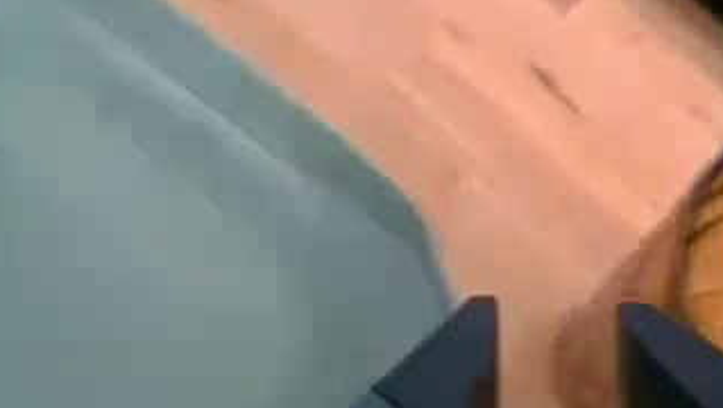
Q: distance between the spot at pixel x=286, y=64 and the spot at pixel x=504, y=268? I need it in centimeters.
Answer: Measured point to point, the spot at pixel x=286, y=64 and the spot at pixel x=504, y=268 are 13.0 cm apart.
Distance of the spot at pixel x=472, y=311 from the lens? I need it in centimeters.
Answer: Relative to the camera, the spot at pixel x=472, y=311 sits at a depth of 9.9 cm.
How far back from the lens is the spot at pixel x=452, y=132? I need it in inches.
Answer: The z-distance from the camera to the spot at pixel x=452, y=132 is 12.7 in.
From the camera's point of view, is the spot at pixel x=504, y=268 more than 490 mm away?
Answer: no
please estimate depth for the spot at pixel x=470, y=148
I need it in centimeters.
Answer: The distance from the camera to the spot at pixel x=470, y=148 is 32.1 cm.
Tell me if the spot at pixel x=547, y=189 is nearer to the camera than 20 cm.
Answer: no
